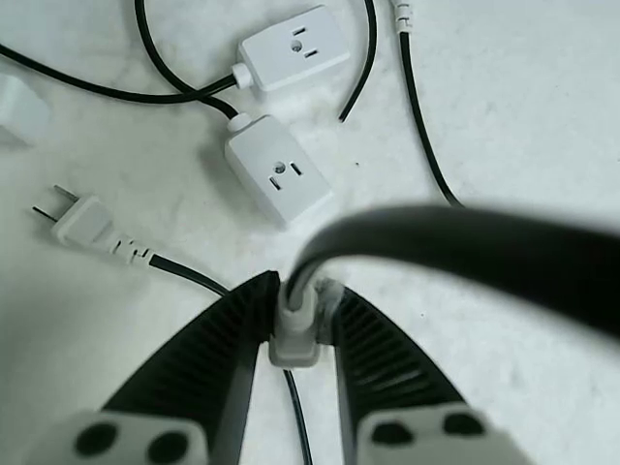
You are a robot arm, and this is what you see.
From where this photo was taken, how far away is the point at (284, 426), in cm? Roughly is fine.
20 centimetres

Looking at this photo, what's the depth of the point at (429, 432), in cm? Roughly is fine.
8 centimetres

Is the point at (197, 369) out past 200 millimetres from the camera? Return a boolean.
false

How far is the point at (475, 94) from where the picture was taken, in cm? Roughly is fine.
25 centimetres

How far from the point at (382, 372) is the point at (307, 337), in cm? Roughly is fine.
3 centimetres

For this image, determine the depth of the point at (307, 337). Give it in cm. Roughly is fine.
12 centimetres

